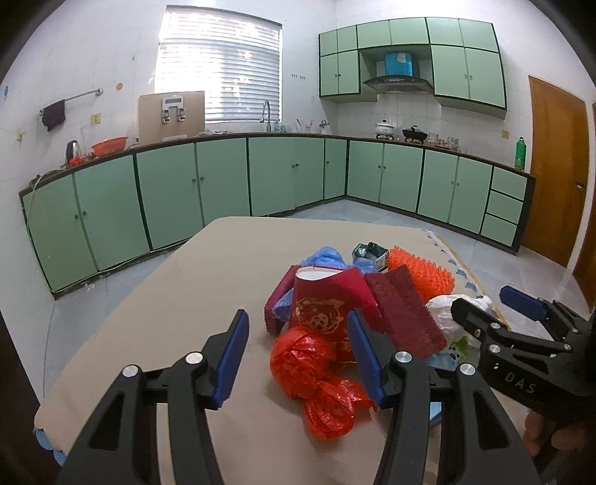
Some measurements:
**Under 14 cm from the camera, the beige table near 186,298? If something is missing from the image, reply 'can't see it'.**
No

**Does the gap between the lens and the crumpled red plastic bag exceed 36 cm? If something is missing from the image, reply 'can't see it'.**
No

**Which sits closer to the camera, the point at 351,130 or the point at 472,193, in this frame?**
The point at 472,193

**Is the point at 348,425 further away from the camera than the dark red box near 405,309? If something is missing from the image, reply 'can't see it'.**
No

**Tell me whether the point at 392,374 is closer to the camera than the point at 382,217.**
Yes

